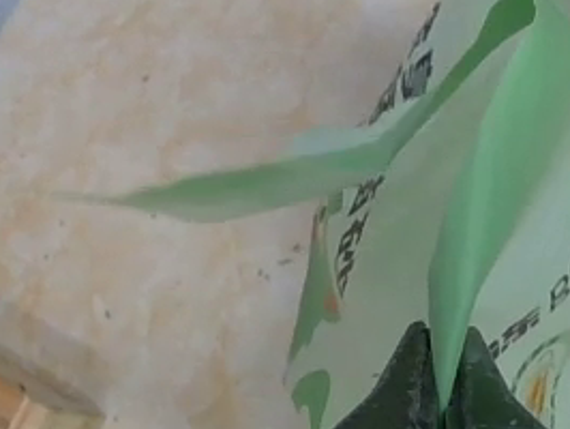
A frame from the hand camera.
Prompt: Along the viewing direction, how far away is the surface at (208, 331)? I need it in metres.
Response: The surface at (208, 331) sits about 0.470 metres away.

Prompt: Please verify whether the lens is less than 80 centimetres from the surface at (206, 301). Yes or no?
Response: Yes

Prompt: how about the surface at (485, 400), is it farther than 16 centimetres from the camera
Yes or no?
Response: No

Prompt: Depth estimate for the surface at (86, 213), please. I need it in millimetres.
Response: Somewhere near 518 millimetres.

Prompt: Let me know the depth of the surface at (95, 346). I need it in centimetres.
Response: Depth: 48.9 centimetres.

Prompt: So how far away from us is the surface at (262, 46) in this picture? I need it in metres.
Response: 0.515 metres from the camera.

